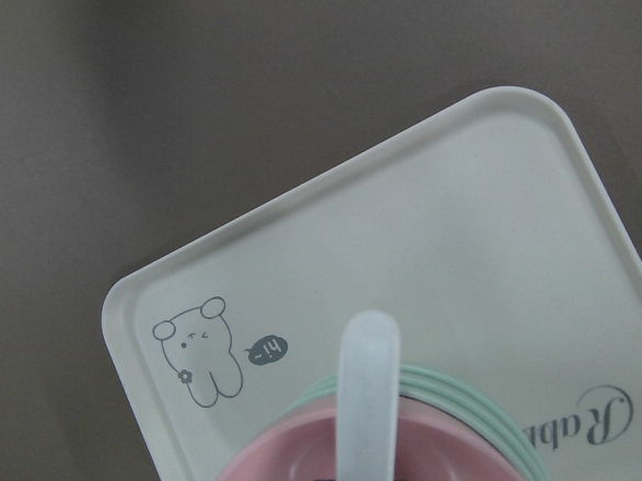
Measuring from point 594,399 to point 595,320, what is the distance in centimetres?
3.9

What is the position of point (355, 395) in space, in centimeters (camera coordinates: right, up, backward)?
(1.0, -4.2, -13.9)

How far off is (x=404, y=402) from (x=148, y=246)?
0.204m

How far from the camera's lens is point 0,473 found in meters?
0.388

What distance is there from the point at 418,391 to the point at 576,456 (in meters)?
0.084

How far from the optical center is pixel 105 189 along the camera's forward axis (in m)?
0.340

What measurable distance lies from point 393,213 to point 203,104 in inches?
5.37

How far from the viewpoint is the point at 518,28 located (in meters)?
0.253

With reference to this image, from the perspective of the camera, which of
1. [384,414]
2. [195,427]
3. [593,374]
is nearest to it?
[384,414]

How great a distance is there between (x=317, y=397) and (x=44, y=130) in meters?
0.263

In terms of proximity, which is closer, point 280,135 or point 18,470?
point 280,135

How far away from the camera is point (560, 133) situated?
0.248 meters

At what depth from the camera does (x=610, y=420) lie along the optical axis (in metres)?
0.250

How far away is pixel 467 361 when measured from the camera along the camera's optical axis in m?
0.271

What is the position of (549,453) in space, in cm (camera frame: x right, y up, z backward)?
(11.7, -10.9, -26.0)

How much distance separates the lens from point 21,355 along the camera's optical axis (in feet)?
1.226

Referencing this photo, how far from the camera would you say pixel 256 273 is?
30.6 centimetres

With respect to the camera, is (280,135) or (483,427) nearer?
(483,427)

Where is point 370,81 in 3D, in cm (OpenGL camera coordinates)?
(2.7, 8.8, -27.9)

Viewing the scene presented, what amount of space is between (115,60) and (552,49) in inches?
10.39

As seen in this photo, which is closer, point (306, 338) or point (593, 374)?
point (593, 374)

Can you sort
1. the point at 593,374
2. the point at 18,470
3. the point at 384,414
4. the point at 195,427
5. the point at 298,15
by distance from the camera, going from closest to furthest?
1. the point at 384,414
2. the point at 593,374
3. the point at 298,15
4. the point at 195,427
5. the point at 18,470

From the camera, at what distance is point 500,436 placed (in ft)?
0.858
